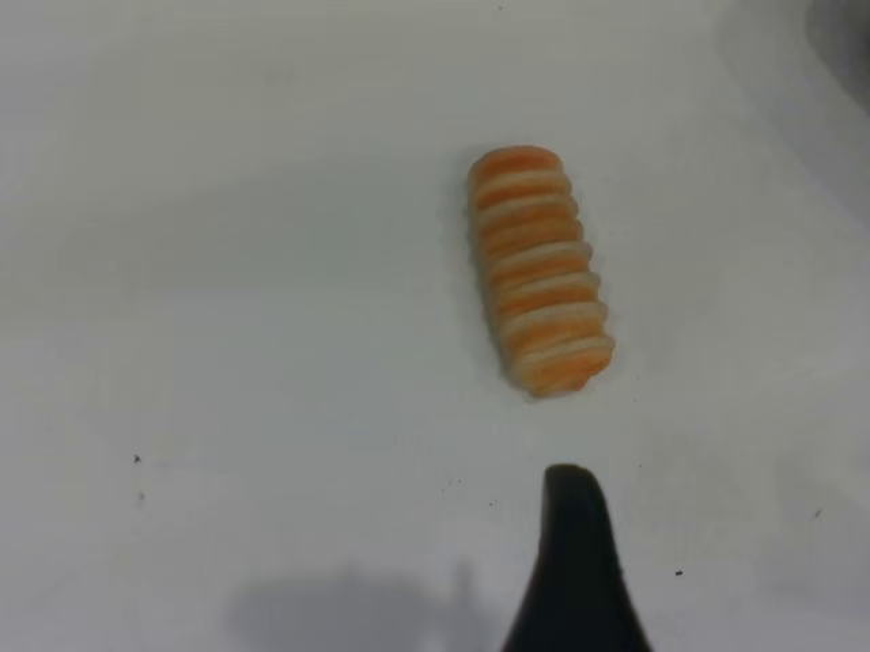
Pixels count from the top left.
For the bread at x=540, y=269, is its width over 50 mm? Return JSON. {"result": true}
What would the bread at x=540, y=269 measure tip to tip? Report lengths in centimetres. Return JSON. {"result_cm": 14.8}
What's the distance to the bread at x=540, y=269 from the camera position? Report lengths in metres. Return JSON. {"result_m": 0.459}
